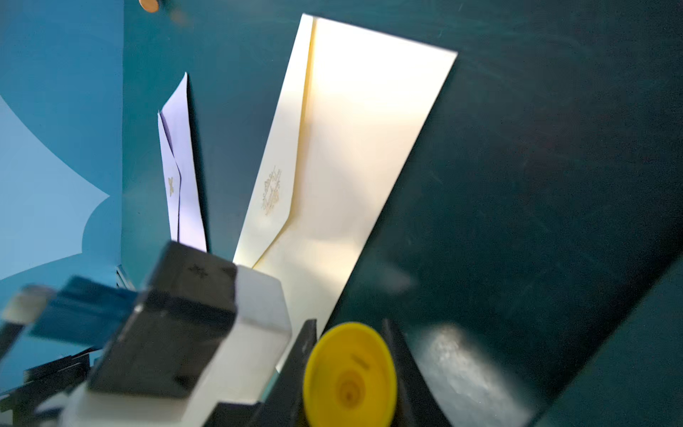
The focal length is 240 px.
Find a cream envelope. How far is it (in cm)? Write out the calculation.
Position in the image: (364, 79)
Opposite edges: (294, 336), (379, 33)
Apparent size = sqrt((379 - 294)^2 + (336 - 33)^2) = 315 px
Real size: about 18.7 cm
Distance from the camera = focal length * real size / apparent size = 240 * 18.7 / 315 = 14.2 cm
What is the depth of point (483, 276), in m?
0.099
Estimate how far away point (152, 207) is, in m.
0.391
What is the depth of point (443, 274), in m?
0.109
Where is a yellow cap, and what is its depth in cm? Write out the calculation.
Position in the image: (366, 393)
Opposite edges: (304, 374), (395, 374)
Apparent size = 395 - 304 = 91 px
Real size: about 2.7 cm
Distance from the camera = focal length * real size / apparent size = 240 * 2.7 / 91 = 7.1 cm
